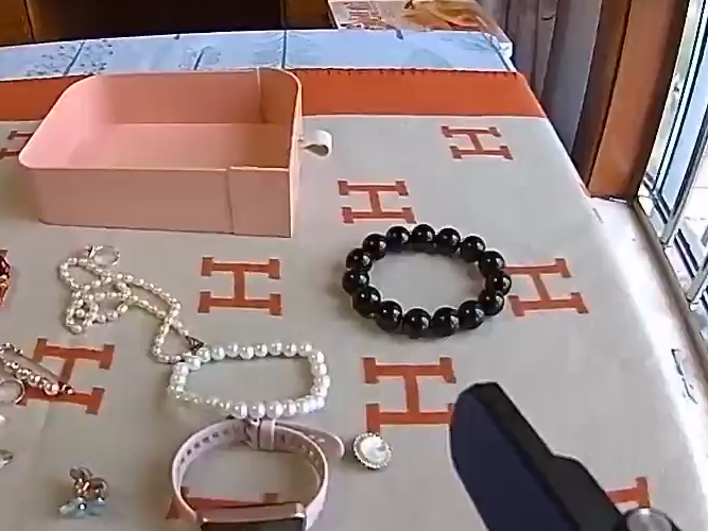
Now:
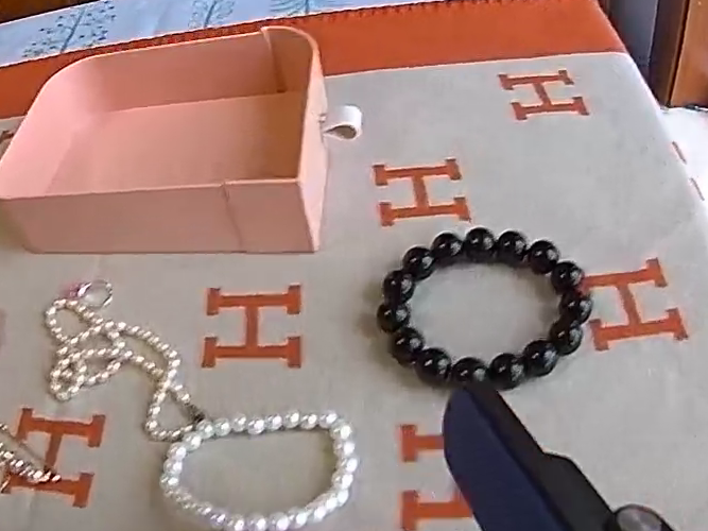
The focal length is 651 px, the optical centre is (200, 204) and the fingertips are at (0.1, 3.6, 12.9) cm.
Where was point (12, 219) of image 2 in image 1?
[31, 193]
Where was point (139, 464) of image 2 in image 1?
[146, 382]
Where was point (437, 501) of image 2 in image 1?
[395, 411]
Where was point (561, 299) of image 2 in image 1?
[487, 279]
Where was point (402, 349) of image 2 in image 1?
[364, 303]
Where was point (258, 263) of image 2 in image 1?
[243, 242]
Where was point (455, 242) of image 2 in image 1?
[404, 233]
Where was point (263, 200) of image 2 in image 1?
[258, 188]
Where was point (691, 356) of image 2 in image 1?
[590, 324]
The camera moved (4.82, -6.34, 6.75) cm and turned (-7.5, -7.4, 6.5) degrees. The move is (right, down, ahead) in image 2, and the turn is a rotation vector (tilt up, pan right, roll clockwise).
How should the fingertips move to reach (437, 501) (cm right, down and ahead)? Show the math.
Same point in image 1: (395, 411)
Lens distortion: too large to triangulate
Depth ≈ 21.3 cm
Right of the camera ≈ 8.9 cm
Down from the camera ≈ 11.1 cm
From the fingertips = (right, down, depth) − fingertips = (8.9, 11.1, 21.3) − (0.1, 3.6, 12.9) = (8.8, 7.5, 8.4) cm
Between the fingers? no
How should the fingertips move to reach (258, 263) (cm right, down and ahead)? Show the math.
Same point in image 1: (243, 242)
Lens distortion: small
Corrected for the turn = (243, 242) rotated by (7.5, 7.4, -6.5) degrees = (328, 147)
Disparity in y = 147 − 263 = -116 px
Pixels from centre = 147 − 204 = -57 px
Depth = (focal length × move down − pixels from centre × move ahead) ÷ disparity = (651 × (-6.34) − (-57) × 6.75) ÷ (-116) = (-4127.34 − (-384.75)) ÷ (-116) = -3742.59 ÷ (-116) = 32.3 cm
Right of the camera = (x − centre x) × depth ÷ focal length = (258 − 200) × 32.3 ÷ 651 = 2.9 cm
Down from the camera = (y − centre y) × depth ÷ focal length = (263 − 204) × 32.3 ÷ 651 = 2.9 cm
From the fingertips = (right, down, depth) − fingertips = (2.9, 2.9, 32.3) − (0.1, 3.6, 12.9) = (2.8, -0.7, 19.4) cm
Between the fingers? no
